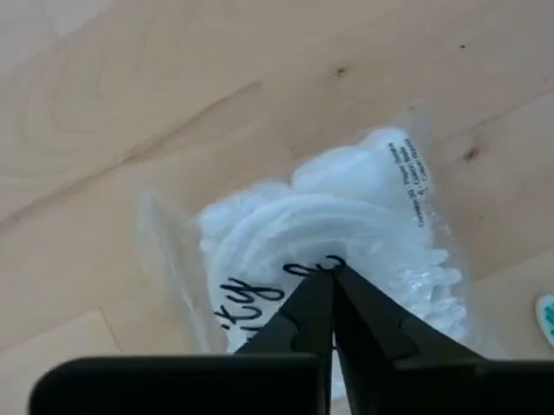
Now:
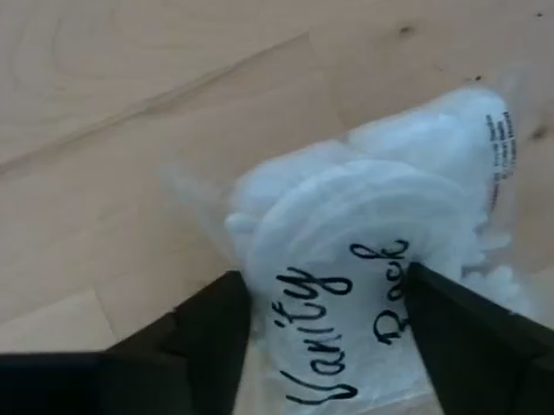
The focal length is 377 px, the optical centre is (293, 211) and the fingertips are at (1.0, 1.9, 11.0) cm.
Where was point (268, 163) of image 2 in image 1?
[224, 199]
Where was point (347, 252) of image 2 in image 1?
[283, 271]
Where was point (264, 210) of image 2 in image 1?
[223, 237]
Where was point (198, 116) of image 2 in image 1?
[172, 159]
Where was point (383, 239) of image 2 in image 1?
[317, 256]
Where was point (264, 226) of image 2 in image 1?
[221, 249]
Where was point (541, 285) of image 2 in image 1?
[488, 291]
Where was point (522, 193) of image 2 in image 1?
[457, 209]
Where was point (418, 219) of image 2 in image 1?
[347, 236]
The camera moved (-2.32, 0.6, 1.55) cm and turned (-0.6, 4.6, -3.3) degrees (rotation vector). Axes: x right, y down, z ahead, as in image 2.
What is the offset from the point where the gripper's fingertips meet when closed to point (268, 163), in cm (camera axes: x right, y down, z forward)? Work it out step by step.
Same point in image 1: (224, 199)
Lens distortion: small
Corrected for the turn = (224, 199) rotated by (0.6, -4.6, 3.3) degrees = (193, 190)
Disparity in x = 193 - 268 = -75 px
Pixels from centre = 193 - 293 = -100 px
Depth = (focal length · move right - pixels from centre · move ahead) / disparity = (377 · (-2.32) - (-100) · 1.55) / (-75) = (-874.64 - (-155)) / (-75) = -719.64 / (-75) = 9.6 cm
Right of the camera = (x - centre x) · depth / focal length = (268 - 293) · 9.6 / 377 = -0.6 cm
Down from the camera = (y - centre y) · depth / focal length = (163 - 211) · 9.6 / 377 = -1.2 cm
From the fingertips = (right, down, depth) - fingertips = (-0.6, -1.2, 9.6) - (1.0, 1.9, 11.0) = (-1.6, -3.1, -1.4) cm
Between the fingers? no
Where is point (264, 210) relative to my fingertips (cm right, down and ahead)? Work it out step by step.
Same point in image 1: (223, 237)
Lens distortion: small
Corrected for the turn = (223, 237) rotated by (0.6, -4.6, 3.3) degrees = (190, 228)
Disparity in x = 190 - 264 = -74 px
Pixels from centre = 190 - 293 = -103 px
Depth = (focal length · move right - pixels from centre · move ahead) / disparity = (377 · (-2.32) - (-103) · 1.55) / (-74) = (-874.64 - (-159.65)) / (-74) = -714.99 / (-74) = 9.7 cm
Right of the camera = (x - centre x) · depth / focal length = (264 - 293) · 9.7 / 377 = -0.7 cm
Down from the camera = (y - centre y) · depth / focal length = (210 - 211) · 9.7 / 377 = 0.0 cm
From the fingertips = (right, down, depth) - fingertips = (-0.7, 0.0, 9.7) - (1.0, 1.9, 11.0) = (-1.7, -1.9, -1.3) cm
Between the fingers? no
